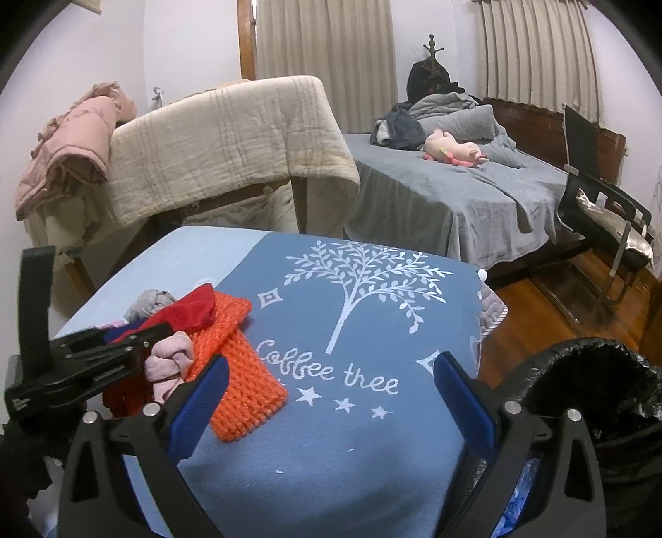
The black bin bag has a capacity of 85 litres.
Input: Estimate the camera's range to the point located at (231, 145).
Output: Close to 51.1cm.
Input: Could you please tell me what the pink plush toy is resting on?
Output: On the bed
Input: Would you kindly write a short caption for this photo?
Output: A robot gripper faces a blue printed tablecloth with a pile of colourful cloths in a bedroom.
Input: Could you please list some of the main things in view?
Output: Bed, curtains, black chair, covered table, cloths, black bin bag, plush toy, gripper
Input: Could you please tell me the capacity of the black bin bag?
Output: The black bin bag has a capacity of 85 litres.
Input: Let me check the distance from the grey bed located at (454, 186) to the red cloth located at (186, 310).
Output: About 81.6cm apart.
